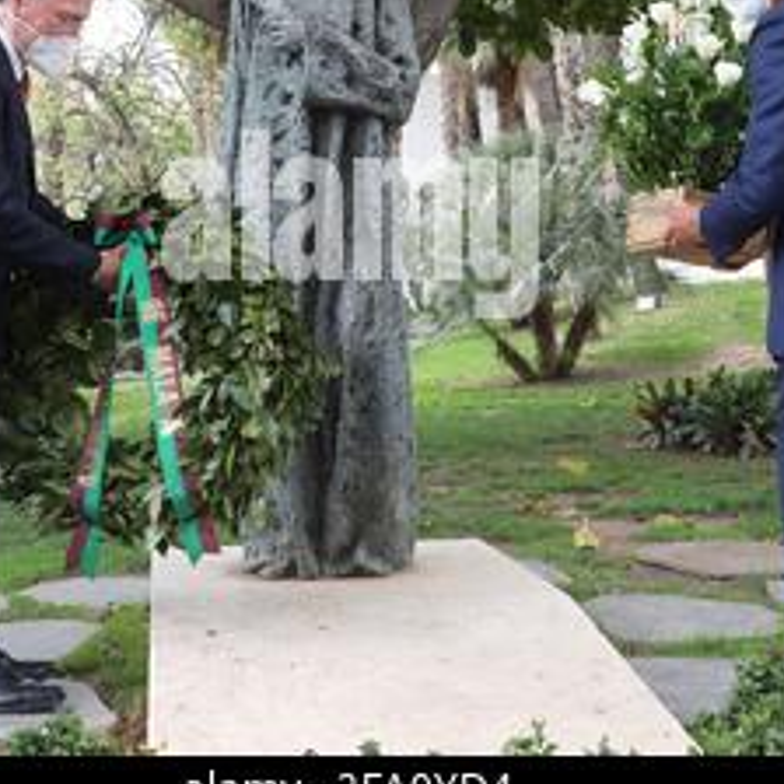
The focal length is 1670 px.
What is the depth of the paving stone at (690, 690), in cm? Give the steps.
Endpoints: (630, 661), (737, 664)
Actual size ≈ 31.1 cm
Apparent size = √((737 - 630)² + (664 - 661)²) = 107 px
Depth = focal length · actual size / apparent size = 1670 · 31.1 / 107 = 485.4 cm
